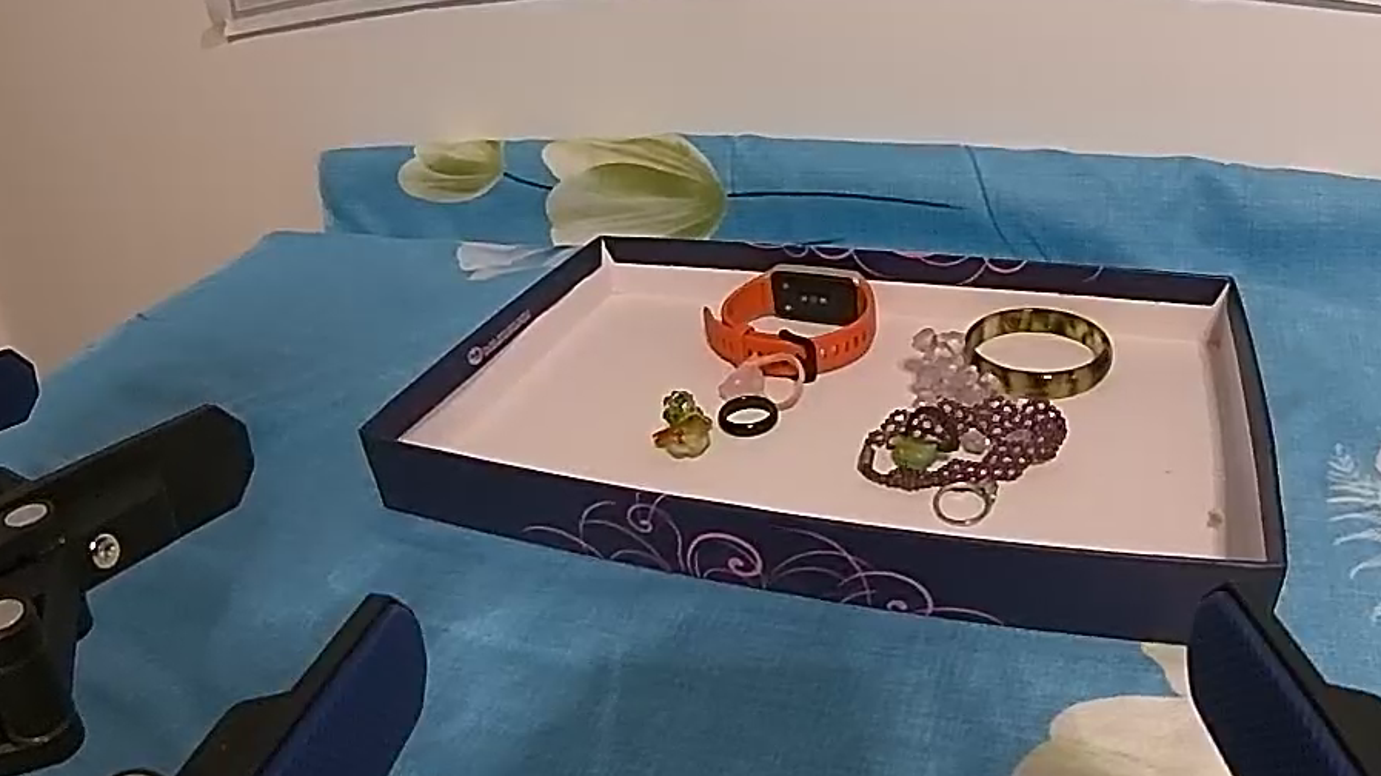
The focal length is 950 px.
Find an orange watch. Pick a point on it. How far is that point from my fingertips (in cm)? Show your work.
Where the fingertips would meet: at (807, 598), depth ~ 12.9 cm
Orange watch: at (825, 297), depth ~ 41.1 cm
Ahead = object depth - fingertip depth = 41.1 - 12.9 = 28.2 cm
Right of the fingertips ~ 1.0 cm
Down from the fingertips ~ -5.4 cm
Distance = sqrt(ahead**2 + right**2 + down**2) = sqrt(28.2**2 + 1.0**2 + (-5.4)**2) = 28.7 cm
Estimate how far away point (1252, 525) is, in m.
0.26
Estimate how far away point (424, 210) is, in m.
0.60
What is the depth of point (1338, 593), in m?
0.24
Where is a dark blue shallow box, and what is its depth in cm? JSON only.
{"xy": [527, 430], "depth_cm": 35.5}
